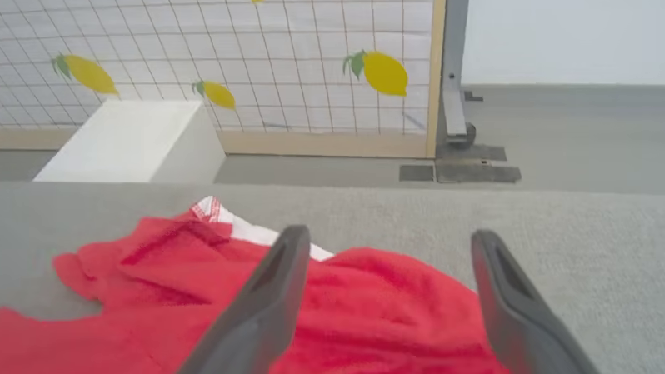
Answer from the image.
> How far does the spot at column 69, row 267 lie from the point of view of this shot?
It's 28.3 centimeters away.
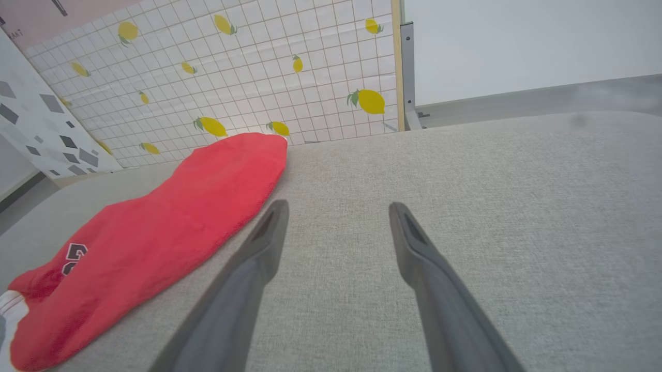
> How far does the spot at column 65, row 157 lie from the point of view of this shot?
It's 118.0 centimeters away.
